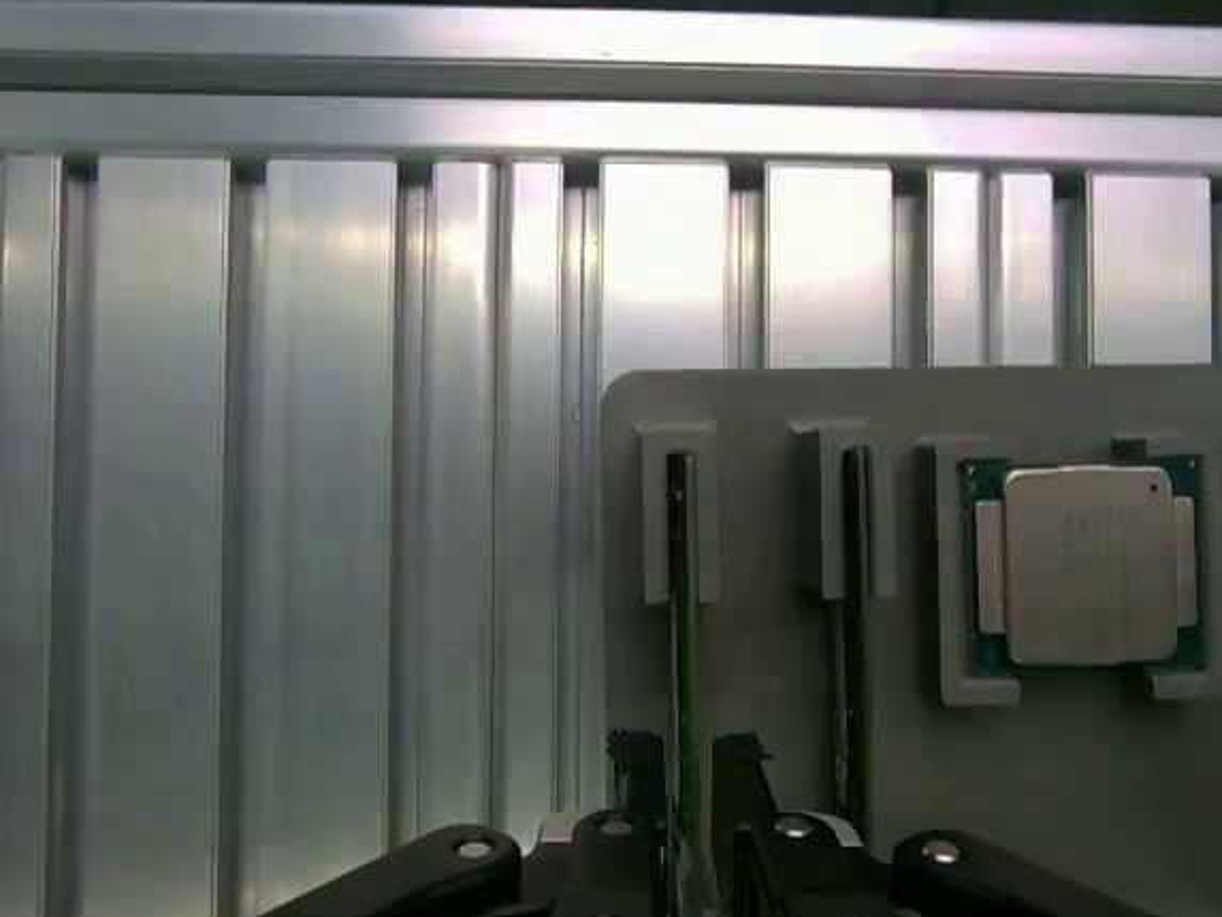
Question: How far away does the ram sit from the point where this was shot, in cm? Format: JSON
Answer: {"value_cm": 17.1}

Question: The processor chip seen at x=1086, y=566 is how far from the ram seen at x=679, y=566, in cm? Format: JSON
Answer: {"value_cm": 8.9}

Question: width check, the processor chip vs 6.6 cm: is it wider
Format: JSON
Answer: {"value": false}

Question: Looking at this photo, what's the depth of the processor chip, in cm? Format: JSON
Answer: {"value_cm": 18.0}

